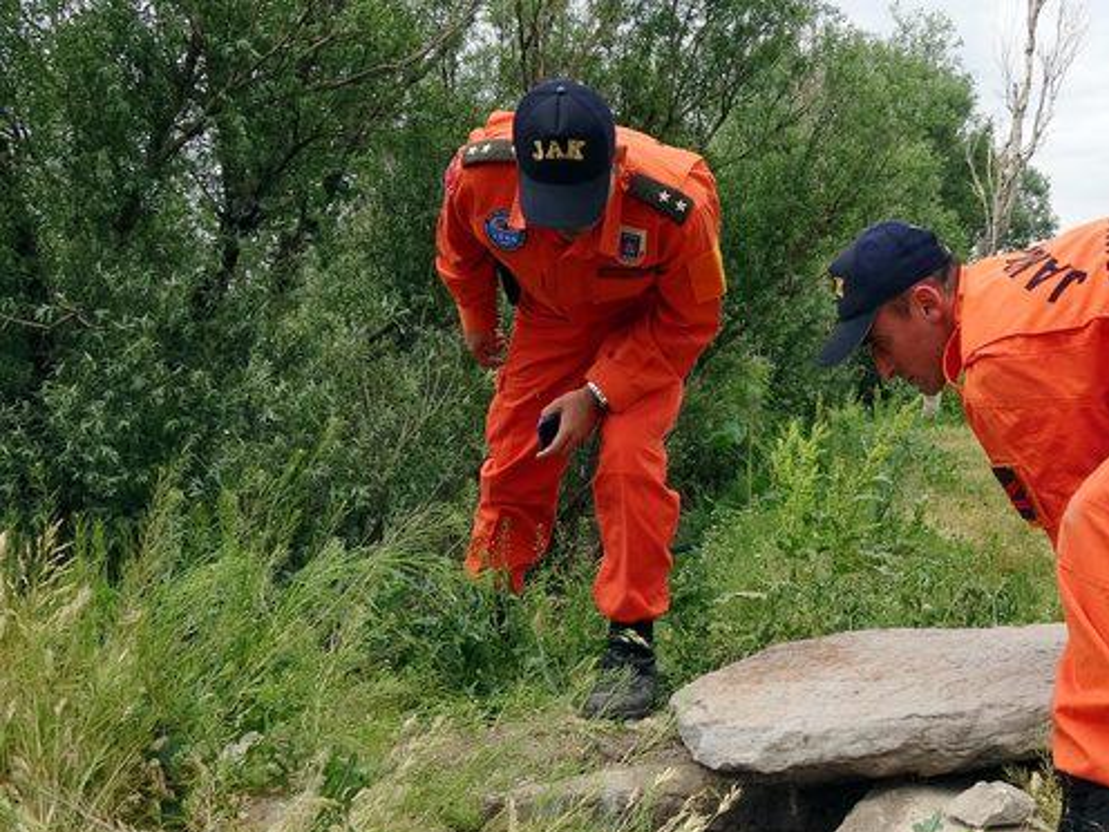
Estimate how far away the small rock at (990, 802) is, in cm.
296.1
